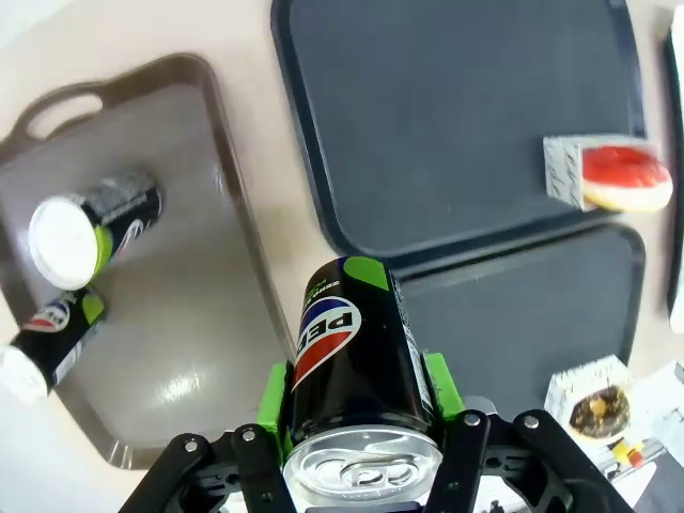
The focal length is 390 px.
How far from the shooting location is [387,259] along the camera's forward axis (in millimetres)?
326

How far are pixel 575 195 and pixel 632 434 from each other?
2.483ft

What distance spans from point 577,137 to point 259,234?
0.29 meters

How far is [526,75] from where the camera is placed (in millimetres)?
275

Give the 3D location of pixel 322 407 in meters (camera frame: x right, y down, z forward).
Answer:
(-0.006, 0.046, 0.116)

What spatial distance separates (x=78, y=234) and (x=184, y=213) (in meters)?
0.12

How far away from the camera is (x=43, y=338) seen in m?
0.23

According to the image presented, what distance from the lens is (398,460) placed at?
11.1 cm

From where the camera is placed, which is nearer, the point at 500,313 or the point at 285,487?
the point at 285,487

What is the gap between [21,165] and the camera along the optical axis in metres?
0.26

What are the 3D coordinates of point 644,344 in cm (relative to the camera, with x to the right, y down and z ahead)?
(41.4, 11.3, 40.6)

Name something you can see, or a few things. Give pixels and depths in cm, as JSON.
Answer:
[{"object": "can", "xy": [358, 364], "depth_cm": 13.2}]

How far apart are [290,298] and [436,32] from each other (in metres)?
0.25

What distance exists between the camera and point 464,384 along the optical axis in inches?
15.24

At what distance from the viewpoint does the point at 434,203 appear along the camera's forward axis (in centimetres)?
31.1

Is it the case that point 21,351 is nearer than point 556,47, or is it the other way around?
point 21,351

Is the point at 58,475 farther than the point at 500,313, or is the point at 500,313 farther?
the point at 58,475

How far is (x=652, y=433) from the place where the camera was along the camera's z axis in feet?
1.90
